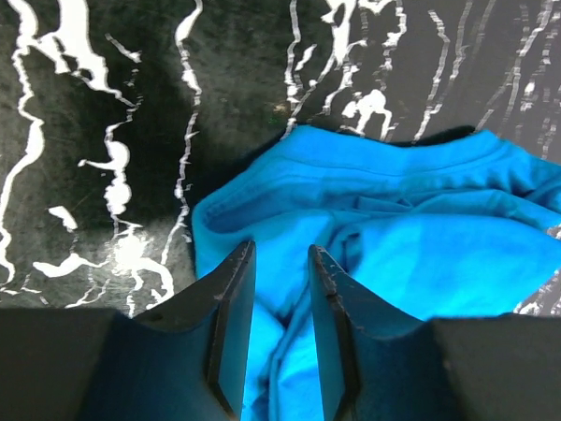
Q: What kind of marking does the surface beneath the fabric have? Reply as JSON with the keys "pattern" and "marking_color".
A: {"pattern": "marble-like veins", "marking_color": "white"}
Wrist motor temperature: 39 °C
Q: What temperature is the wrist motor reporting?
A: 39 °C
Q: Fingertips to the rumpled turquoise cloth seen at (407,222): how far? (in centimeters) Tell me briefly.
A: Close to 7.4 cm.
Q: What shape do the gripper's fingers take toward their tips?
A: They taper, getting narrower toward their tips.
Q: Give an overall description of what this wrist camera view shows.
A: A crumpled bright blue cloth lies on a dark, glossy surface with pale, branching streaks. Two dark gripper fingers reach up from the bottom edge, over part of the cloth.
